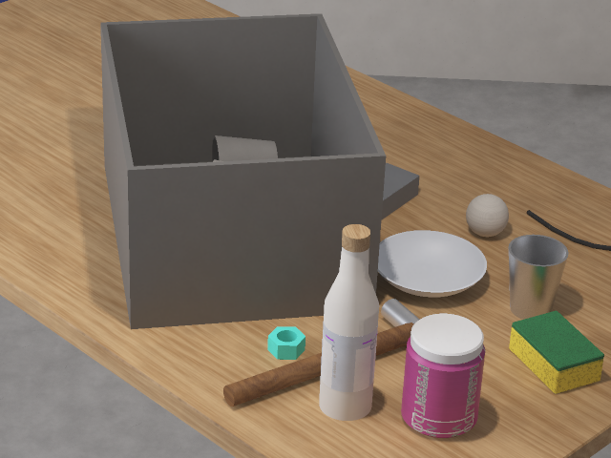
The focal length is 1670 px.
> Judge whether the cup at pixel (535, 274) lies more than 4 ft away from the camera. Answer yes or no.
yes
> How far is the nut at pixel (286, 343) located from the cup at pixel (535, 274)? (Unit: feet)
1.0
> How far from the camera would you say the nut at pixel (286, 343) is? (Unit: feet)
6.4
> Give me the range from the camera to the sponge at pixel (556, 351). (Unit: feet)
6.4
> Is the bowl at pixel (430, 262) at less than 13 ft from the camera? Answer yes or no.
yes
> The bowl at pixel (430, 262) to the sponge at pixel (556, 351), how far? (Unit: feet)
0.9
> Determine the distance from the point at (136, 190) to the point at (531, 338). (Unit: feet)
1.6
> Along the viewing direction, how far away is the point at (421, 325)? (Unit: feet)
6.0
